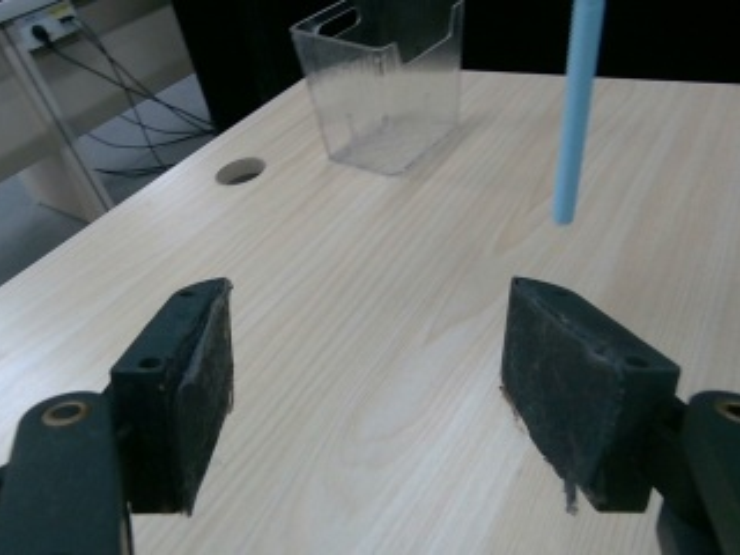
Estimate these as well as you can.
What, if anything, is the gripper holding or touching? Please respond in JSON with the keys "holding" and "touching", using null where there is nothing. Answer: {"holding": null, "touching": null}
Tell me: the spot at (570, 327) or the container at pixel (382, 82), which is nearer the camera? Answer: The spot at (570, 327)
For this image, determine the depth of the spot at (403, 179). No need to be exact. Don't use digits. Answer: Sixteen inches
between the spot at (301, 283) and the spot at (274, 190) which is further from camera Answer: The spot at (274, 190)
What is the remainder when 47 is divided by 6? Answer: The remainder is 5.
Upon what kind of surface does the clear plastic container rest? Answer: A light wood-grain tabletop
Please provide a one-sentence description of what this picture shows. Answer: The picture shows two dark gripper fingers held open over a light wood-grain table, with a clear plastic container and a blue stick-like object beyond them.
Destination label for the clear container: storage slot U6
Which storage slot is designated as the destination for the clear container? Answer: Slot U6
